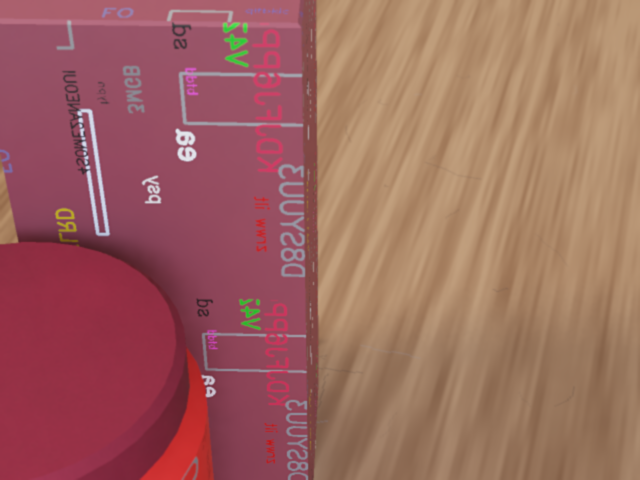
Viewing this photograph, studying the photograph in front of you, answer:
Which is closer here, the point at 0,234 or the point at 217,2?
the point at 217,2

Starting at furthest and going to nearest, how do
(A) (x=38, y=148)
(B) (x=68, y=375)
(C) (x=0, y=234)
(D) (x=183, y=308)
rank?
(C) (x=0, y=234) > (D) (x=183, y=308) > (A) (x=38, y=148) > (B) (x=68, y=375)

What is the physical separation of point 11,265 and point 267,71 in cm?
7.4

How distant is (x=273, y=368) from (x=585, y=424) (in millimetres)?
146

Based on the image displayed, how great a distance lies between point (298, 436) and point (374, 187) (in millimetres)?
207

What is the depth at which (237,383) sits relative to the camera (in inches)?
12.76

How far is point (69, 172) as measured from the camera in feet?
0.93

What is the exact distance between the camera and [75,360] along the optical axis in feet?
0.83

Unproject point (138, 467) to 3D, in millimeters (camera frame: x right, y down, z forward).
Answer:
(-36, 45, 243)

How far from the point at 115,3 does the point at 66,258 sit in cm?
5.9

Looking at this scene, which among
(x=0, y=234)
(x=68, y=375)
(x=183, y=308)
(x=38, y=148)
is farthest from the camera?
(x=0, y=234)

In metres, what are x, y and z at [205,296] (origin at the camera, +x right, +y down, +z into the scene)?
(-0.029, 0.014, 0.305)

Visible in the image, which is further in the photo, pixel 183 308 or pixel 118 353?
pixel 183 308

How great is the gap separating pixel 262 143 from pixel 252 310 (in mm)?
51

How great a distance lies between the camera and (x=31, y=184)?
11.22 inches

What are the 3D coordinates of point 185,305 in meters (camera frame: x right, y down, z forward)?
(-0.034, 0.017, 0.307)

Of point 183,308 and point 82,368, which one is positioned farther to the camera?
point 183,308

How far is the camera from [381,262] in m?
0.49

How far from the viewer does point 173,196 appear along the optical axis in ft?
0.94

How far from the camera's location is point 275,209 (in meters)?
0.29

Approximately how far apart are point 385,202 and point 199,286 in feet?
0.73

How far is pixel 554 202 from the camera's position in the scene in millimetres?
517

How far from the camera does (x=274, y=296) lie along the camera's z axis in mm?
304
